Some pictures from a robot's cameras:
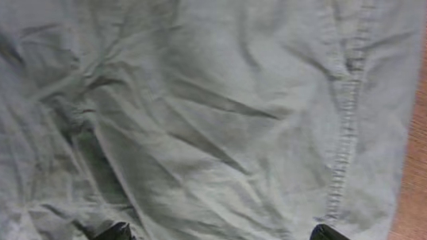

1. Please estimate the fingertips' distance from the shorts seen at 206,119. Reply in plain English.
roughly 17.4cm
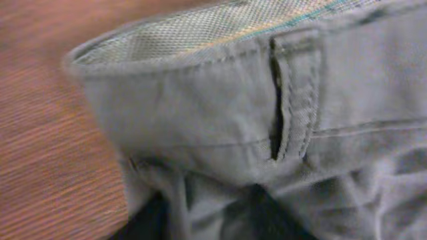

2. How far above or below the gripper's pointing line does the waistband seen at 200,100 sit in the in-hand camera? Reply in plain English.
Just 3.3cm up.
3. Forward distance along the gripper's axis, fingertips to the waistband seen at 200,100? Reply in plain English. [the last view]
Approximately 3.3cm.
